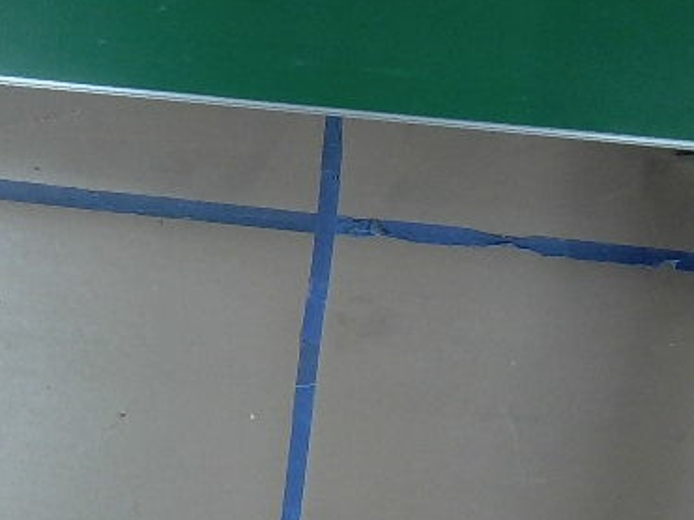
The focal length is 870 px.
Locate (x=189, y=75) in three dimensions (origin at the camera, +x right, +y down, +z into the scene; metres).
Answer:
(-0.065, -0.076, 0.361)

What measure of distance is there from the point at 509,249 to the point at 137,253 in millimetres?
190

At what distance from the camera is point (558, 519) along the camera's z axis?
47.0 cm

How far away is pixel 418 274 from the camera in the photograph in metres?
0.452

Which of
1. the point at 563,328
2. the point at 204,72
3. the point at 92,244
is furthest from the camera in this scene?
the point at 563,328

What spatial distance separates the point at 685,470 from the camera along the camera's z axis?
18.70 inches

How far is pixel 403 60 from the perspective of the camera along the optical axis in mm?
370

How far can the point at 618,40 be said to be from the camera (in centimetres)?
37.9

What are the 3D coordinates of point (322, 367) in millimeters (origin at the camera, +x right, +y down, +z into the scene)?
(-13, 56, 451)

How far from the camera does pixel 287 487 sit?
45.4 centimetres

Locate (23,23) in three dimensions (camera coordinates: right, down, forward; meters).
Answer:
(-0.132, -0.097, 0.353)

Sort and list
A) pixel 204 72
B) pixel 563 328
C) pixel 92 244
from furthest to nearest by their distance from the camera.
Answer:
pixel 563 328 → pixel 92 244 → pixel 204 72

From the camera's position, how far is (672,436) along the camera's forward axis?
47.3 cm

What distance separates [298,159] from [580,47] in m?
0.141

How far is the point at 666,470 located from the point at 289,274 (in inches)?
8.97

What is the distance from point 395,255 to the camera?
0.450m

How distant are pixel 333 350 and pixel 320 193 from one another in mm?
81

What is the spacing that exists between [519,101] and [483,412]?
16.9 centimetres

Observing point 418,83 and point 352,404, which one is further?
point 352,404

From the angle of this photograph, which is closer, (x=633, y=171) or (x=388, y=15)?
(x=388, y=15)

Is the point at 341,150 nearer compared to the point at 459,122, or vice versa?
the point at 459,122

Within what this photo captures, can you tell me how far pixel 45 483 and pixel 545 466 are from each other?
26.5cm

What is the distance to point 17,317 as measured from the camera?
43.3 cm
